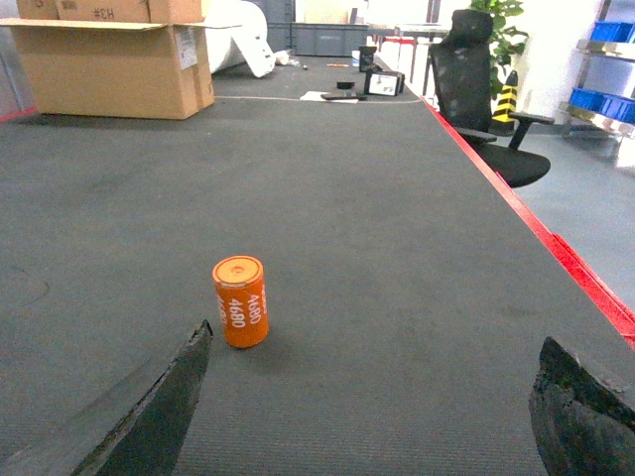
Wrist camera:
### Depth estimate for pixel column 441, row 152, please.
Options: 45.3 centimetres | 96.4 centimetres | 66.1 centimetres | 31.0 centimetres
96.4 centimetres

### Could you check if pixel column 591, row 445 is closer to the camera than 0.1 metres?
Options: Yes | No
Yes

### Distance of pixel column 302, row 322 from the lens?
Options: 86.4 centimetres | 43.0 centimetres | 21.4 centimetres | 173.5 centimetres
43.0 centimetres

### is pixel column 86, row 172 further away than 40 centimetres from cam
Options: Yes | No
Yes

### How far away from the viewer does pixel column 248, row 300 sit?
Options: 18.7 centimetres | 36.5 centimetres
36.5 centimetres

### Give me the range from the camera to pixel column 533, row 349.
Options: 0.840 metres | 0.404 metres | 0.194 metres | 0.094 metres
0.404 metres

